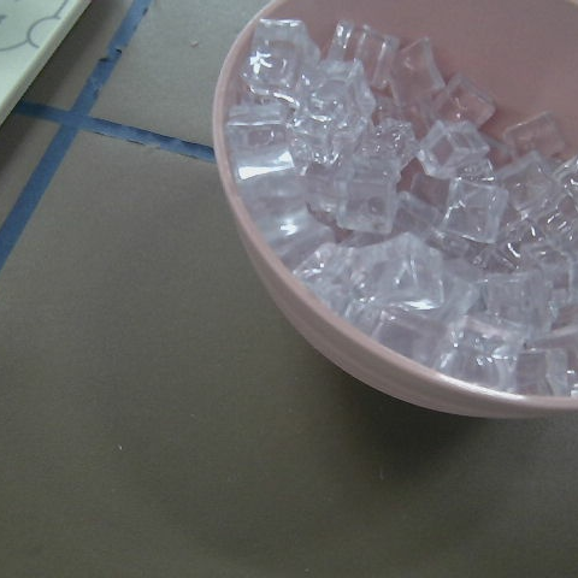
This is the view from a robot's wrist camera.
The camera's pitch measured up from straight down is 28 deg.
